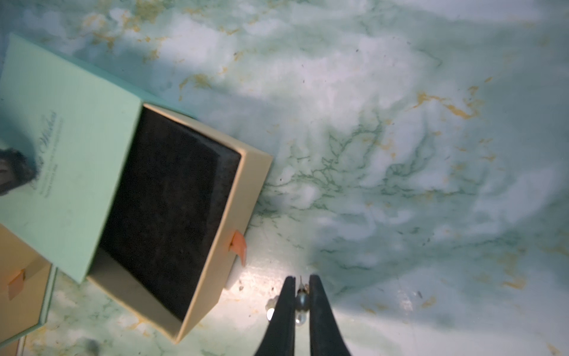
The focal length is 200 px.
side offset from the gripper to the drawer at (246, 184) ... Left 2.3 cm
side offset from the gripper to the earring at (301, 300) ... Right 0.2 cm
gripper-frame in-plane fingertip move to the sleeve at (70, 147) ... Left 11.1 cm, up 5.6 cm
